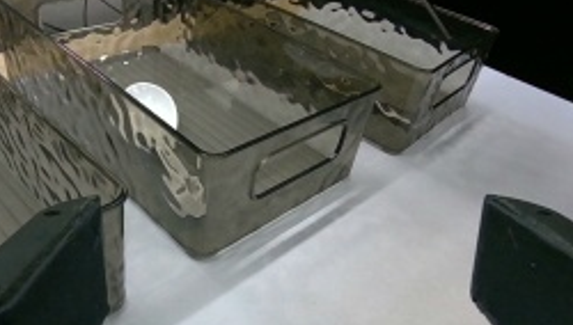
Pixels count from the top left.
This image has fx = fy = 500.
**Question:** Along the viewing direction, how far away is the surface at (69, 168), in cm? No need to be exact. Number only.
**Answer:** 24

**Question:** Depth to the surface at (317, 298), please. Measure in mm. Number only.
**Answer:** 279

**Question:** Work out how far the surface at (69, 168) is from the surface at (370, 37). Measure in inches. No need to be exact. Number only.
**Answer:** 16

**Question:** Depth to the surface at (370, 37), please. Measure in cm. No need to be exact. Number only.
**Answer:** 56

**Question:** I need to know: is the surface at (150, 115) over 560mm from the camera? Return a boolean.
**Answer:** False

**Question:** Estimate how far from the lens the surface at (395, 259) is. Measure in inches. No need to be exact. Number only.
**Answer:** 12

